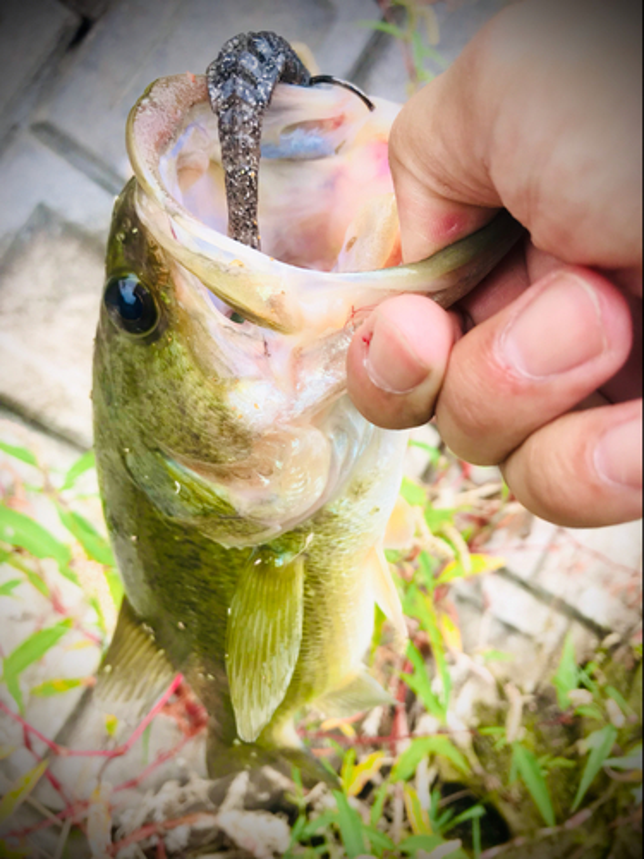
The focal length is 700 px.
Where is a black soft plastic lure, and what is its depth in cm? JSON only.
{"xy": [246, 110], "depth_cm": 13.2}
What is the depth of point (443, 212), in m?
0.132
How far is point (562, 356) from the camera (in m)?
0.114
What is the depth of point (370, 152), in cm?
15.1
